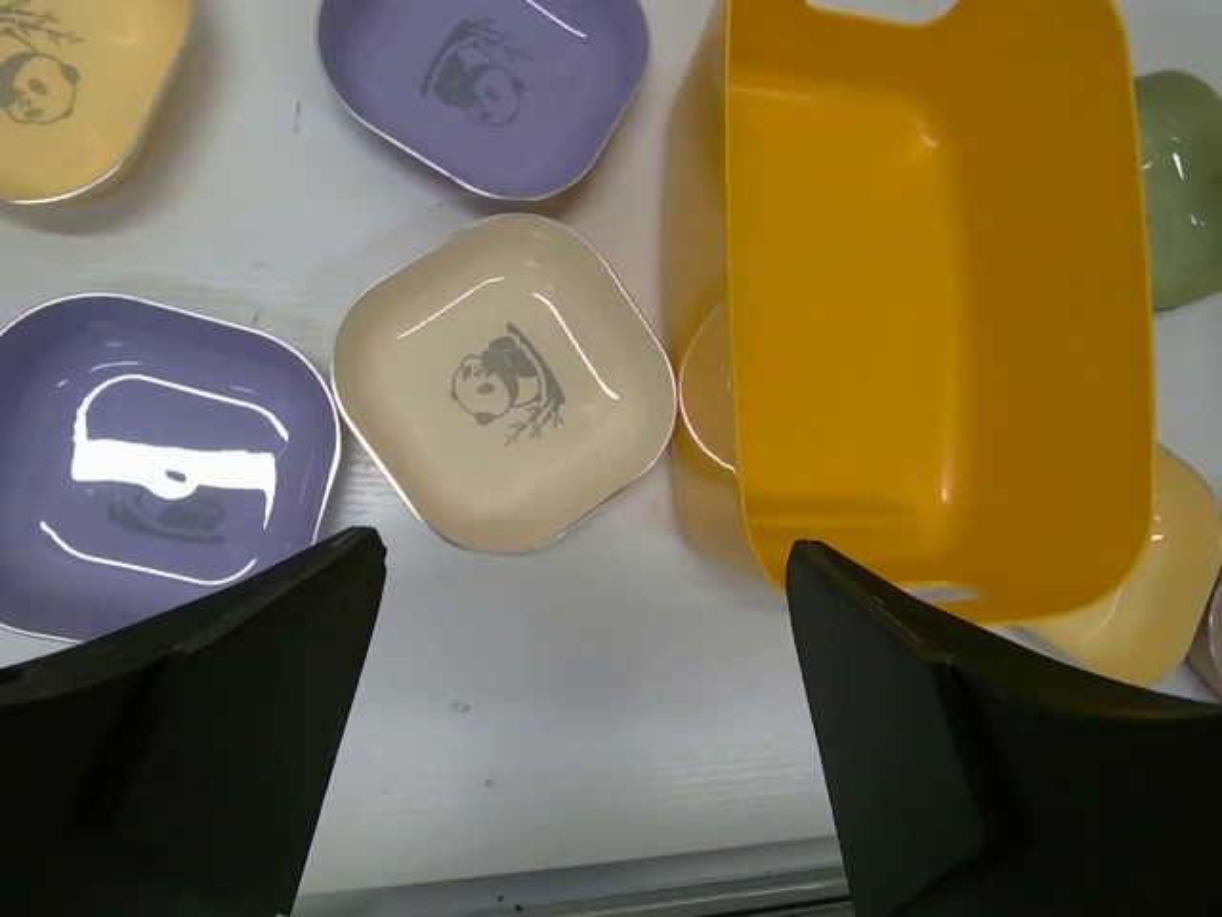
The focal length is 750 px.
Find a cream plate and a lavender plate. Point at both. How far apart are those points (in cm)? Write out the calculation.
Cream plate: pixel (503, 381), depth ≈ 38.0 cm
Lavender plate: pixel (506, 94), depth ≈ 39.0 cm
Gap across the image ≈ 15.1 cm
Depth gap = 39.0 − 38.0 = 1.0 cm
Distance = √(gap across the image² + depth gap²) = √(15.1² + 1.0²) = 15.1 cm
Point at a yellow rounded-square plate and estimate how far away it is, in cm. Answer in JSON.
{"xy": [86, 65], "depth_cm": 33.9}
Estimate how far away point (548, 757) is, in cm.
37.5
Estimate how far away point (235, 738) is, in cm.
9.4
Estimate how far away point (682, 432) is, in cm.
37.1
